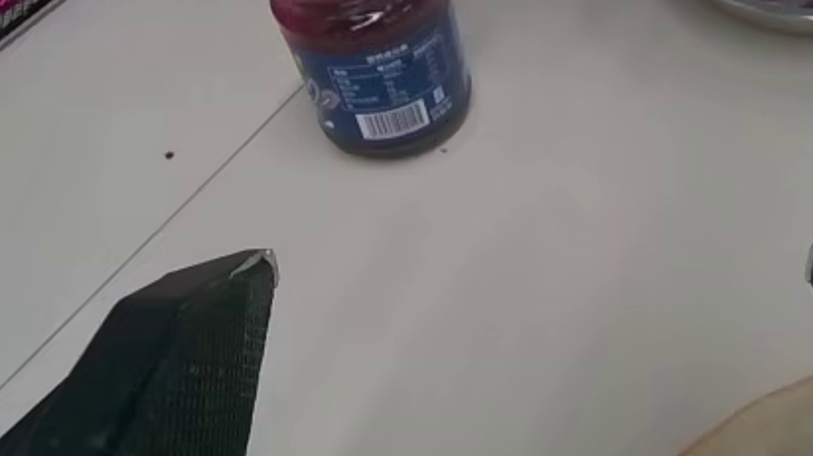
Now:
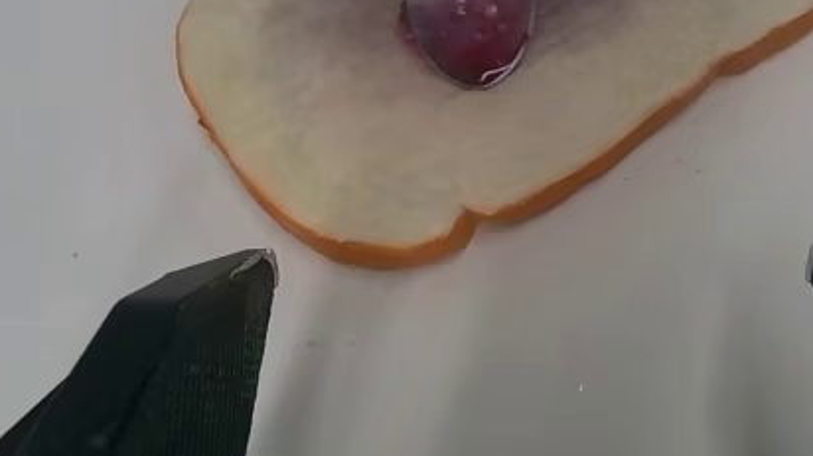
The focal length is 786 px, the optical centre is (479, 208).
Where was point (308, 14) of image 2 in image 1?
out of view
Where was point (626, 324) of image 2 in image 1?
out of view
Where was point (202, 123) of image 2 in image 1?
out of view
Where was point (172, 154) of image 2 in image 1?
out of view
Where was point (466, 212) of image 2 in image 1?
out of view
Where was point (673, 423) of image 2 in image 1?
out of view
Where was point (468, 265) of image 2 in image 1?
out of view
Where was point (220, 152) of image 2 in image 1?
out of view
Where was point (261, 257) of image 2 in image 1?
on the gripper
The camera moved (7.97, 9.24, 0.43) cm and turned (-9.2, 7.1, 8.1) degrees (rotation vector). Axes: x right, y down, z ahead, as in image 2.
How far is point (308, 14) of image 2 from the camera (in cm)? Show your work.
Same point in image 1: out of view, so can't triangulate
Depth ≈ 17.5 cm
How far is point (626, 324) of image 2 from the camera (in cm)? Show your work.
Same point in image 1: out of view, so can't triangulate
Depth ≈ 14.1 cm
